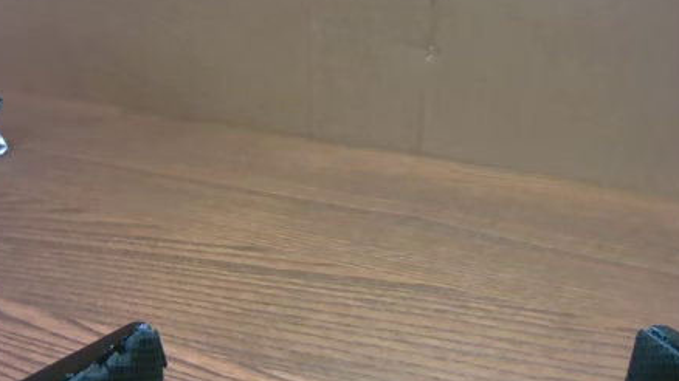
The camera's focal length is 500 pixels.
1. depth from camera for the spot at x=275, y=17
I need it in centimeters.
61 centimeters
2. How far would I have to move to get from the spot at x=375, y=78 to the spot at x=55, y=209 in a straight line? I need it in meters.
0.36 meters
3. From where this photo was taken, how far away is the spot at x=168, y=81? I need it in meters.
0.71 meters
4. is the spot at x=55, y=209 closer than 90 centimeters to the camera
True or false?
true
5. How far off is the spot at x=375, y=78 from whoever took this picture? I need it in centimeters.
61 centimeters
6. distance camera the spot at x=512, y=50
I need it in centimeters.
54 centimeters
